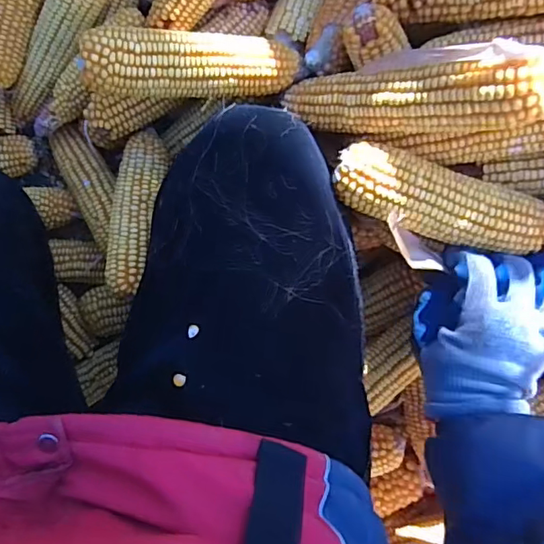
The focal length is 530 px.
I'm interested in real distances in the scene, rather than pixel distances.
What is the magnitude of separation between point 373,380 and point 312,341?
0.163 m

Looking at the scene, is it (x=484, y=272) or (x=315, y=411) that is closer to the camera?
(x=315, y=411)

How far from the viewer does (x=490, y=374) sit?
42.5 cm

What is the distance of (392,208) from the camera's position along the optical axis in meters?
0.436

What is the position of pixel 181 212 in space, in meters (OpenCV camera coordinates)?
(-0.075, -0.049, 0.418)

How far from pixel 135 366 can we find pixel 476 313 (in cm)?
25.6

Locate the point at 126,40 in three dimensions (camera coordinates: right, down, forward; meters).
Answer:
(-0.119, -0.189, 0.406)

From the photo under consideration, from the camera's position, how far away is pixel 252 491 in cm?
33.3

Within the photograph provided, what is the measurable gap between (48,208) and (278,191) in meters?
0.281

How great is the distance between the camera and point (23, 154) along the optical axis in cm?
53.5

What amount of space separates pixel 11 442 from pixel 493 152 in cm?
42.3

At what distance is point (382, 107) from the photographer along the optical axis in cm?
42.4

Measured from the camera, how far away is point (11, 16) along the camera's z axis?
457 millimetres

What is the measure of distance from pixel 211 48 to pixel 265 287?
20.8cm

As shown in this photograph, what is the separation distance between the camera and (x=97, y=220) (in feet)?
1.712

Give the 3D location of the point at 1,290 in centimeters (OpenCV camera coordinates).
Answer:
(-22.3, 1.5, 40.6)

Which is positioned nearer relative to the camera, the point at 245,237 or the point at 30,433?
the point at 30,433

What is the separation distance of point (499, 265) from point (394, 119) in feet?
0.451

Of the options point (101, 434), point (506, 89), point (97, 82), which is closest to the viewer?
point (101, 434)

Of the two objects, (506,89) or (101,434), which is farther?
(506,89)

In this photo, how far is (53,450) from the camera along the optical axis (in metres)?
0.343

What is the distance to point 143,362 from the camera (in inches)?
15.38

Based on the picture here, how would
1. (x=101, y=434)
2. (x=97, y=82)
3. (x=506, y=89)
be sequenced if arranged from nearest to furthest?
(x=101, y=434), (x=506, y=89), (x=97, y=82)
